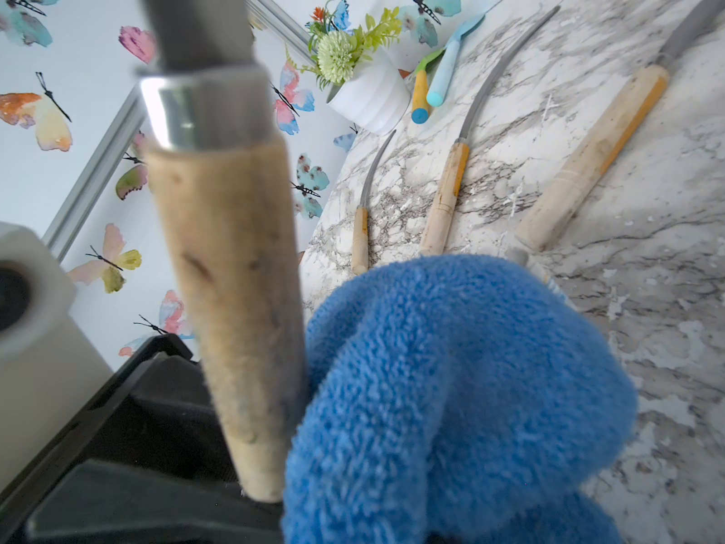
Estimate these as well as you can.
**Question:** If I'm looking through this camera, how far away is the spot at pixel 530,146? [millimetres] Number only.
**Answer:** 272

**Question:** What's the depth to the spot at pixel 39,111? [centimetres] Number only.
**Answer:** 53.7

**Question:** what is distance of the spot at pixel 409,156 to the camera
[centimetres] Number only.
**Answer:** 46.5

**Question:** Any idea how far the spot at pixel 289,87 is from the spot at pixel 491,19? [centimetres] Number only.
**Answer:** 46.6

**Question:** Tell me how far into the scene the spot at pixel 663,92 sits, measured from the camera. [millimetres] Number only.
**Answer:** 196

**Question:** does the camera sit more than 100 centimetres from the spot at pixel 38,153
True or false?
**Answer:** False

